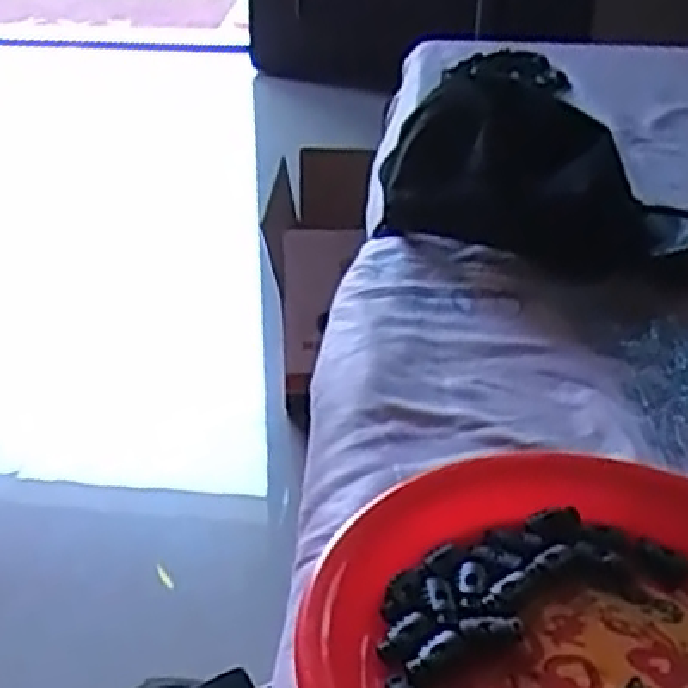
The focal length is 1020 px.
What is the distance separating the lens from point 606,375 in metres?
0.647

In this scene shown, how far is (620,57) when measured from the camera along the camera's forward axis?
111.1 centimetres

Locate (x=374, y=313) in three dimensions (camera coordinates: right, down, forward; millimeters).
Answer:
(20, -21, 703)

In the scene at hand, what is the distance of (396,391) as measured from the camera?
62.6cm

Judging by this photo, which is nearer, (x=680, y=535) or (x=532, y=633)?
(x=532, y=633)

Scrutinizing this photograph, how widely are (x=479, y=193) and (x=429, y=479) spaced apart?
0.963ft

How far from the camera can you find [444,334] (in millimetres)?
683

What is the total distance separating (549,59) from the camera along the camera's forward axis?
107.3 centimetres

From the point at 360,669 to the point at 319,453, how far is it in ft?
0.551

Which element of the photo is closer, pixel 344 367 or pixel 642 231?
pixel 344 367

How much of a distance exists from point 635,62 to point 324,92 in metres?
1.518

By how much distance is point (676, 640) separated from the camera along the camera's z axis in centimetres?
47.9

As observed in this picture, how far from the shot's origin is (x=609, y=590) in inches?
19.70

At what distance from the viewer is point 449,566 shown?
1.663 ft

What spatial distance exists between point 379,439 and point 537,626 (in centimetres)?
15.3

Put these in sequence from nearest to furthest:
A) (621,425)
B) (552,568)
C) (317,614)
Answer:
1. (317,614)
2. (552,568)
3. (621,425)

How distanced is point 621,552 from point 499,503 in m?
0.064

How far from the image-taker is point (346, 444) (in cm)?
59.0

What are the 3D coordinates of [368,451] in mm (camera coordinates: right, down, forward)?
(14, 62, 586)

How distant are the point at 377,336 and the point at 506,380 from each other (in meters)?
0.089

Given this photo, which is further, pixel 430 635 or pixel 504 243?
pixel 504 243

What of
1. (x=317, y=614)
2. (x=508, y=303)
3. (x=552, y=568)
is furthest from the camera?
(x=508, y=303)

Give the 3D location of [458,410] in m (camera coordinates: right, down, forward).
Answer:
(0.068, 0.040, 0.618)
